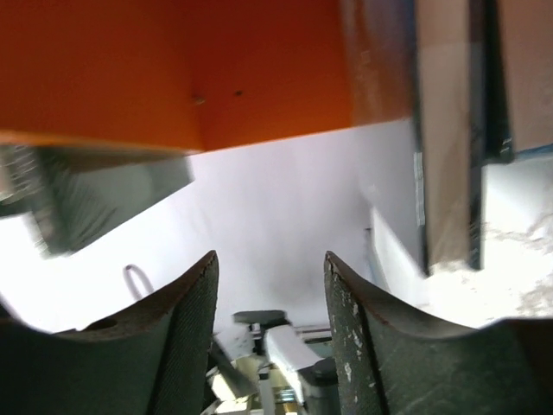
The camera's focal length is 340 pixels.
* **deeper of the spot at pixel column 200, row 257 and the spot at pixel column 284, row 363:** The spot at pixel column 200, row 257.
* **depth reading for the spot at pixel column 536, row 227:** 15cm.
* **range to the spot at pixel column 419, row 110:** 11cm.
* **distance from camera to the spot at pixel column 533, row 56:** 9cm.
